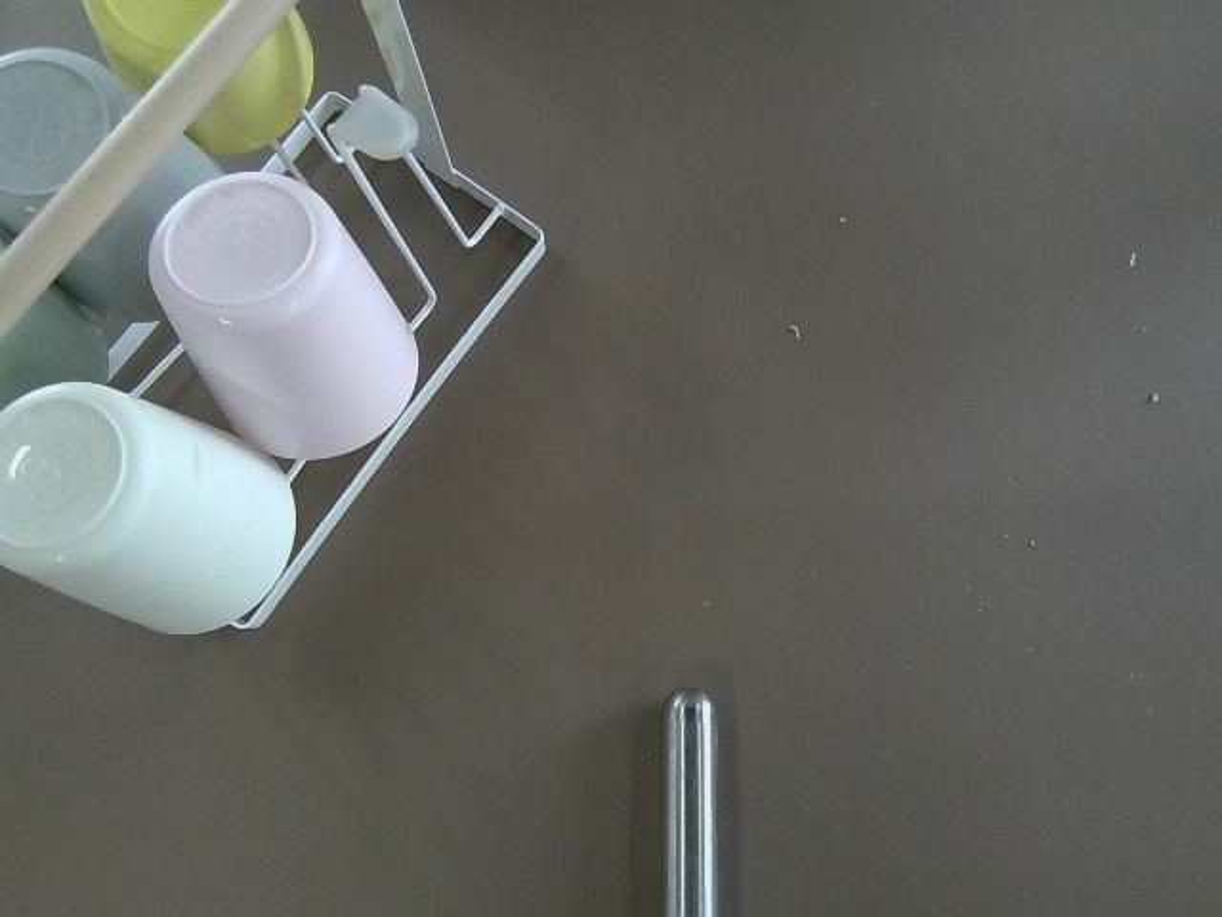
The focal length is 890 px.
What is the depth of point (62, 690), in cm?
39.8
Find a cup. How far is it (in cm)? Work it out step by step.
Location: (138, 511)
Edge pixels: (95, 607), (172, 413)
Span in the image = √((172 - 95)² + (607 - 413)²) = 209 px
Actual span ≈ 6.5 cm
Distance = focal length · actual span / span in the image = 890 · 6.5 / 209 = 27.7 cm
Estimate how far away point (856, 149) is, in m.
0.45
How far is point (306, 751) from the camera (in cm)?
39.5
